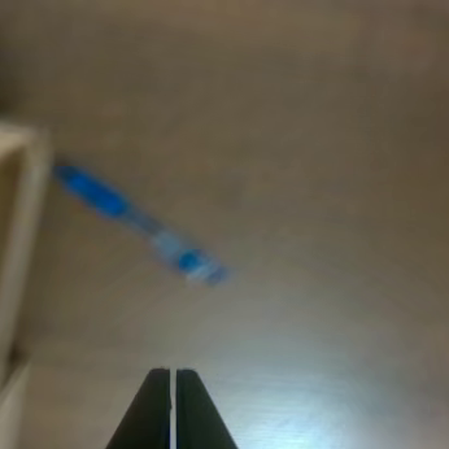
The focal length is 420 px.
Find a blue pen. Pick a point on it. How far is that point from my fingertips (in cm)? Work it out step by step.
Where the fingertips would meet: pixel (174, 387), depth ≈ 9.5 cm
Blue pen: pixel (183, 254), depth ≈ 31.0 cm
Ahead = object depth - fingertip depth = 31.0 - 9.5 = 21.5 cm
Right of the fingertips ≈ 0.6 cm
Down from the fingertips ≈ -1.8 cm
Distance = √(ahead² + right² + down²) = √(21.5² + 0.6² + (-1.8)²) = 21.6 cm
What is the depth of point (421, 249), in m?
0.335
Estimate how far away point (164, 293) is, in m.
0.309
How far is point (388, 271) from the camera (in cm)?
33.1
